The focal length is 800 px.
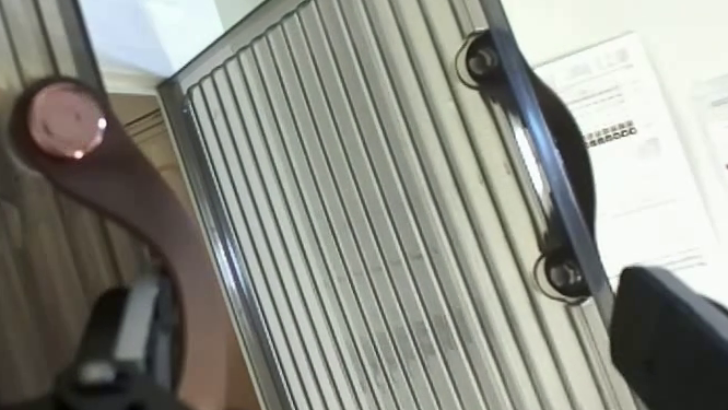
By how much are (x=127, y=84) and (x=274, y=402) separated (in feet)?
0.58

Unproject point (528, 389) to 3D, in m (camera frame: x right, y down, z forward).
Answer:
(0.064, 0.073, 0.333)

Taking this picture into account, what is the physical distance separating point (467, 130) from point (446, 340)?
9.3cm

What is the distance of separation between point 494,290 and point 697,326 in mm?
182

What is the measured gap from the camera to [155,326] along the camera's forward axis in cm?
12.8

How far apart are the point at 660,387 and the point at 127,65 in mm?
293

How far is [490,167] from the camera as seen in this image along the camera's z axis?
0.31 meters

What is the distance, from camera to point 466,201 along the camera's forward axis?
1.044ft

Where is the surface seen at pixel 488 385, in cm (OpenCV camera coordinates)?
(5.0, 7.4, 34.3)

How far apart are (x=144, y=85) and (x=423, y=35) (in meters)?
0.15

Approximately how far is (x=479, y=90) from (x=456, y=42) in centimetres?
1.9

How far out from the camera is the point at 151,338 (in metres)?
0.12

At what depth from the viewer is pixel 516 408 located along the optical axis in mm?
340

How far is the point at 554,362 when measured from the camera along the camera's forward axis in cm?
32.3

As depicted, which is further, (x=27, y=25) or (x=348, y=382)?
(x=348, y=382)

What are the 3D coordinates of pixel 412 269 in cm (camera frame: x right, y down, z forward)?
(2.0, 2.7, 34.3)

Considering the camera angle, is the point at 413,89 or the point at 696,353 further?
the point at 413,89

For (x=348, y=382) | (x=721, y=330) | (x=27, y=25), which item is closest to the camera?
(x=721, y=330)

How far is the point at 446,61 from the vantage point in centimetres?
30.2

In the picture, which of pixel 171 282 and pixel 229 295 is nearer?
pixel 171 282

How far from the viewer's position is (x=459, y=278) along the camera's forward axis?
1.087ft

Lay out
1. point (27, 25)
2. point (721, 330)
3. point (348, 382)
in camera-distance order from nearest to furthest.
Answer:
1. point (721, 330)
2. point (27, 25)
3. point (348, 382)

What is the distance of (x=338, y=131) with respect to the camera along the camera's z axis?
1.116ft
